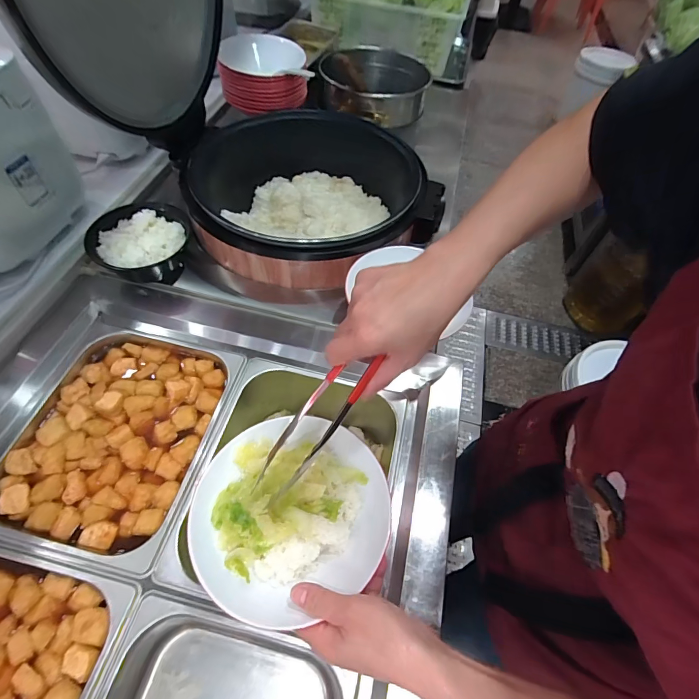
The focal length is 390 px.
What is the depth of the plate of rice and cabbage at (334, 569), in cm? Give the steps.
Edges: (285, 415), (285, 631)
Real size: about 22.0 cm
Apparent size = 631 - 415 = 216 px
Distance from the camera = focal length * real size / apparent size = 390 * 22.0 / 216 = 39.7 cm
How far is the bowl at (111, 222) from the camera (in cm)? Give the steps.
Edges: (83, 241), (189, 241)
Real size: about 18.8 cm
Apparent size = 189 - 83 = 106 px
Distance from the camera = focal length * real size / apparent size = 390 * 18.8 / 106 = 69.2 cm
